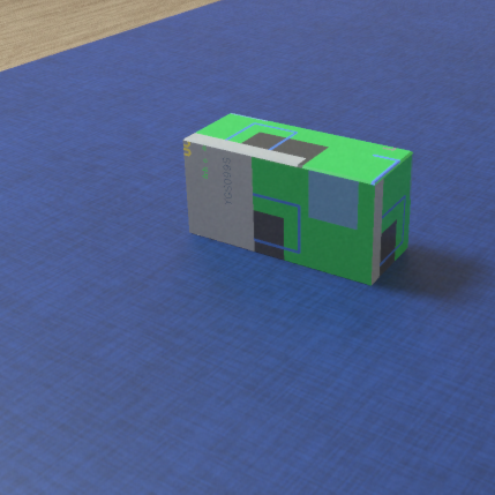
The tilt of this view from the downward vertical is 61°.
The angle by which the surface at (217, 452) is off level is 0°.
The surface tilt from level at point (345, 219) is 90°.
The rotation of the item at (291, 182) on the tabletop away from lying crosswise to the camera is 33°.
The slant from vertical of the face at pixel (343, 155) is 90°.
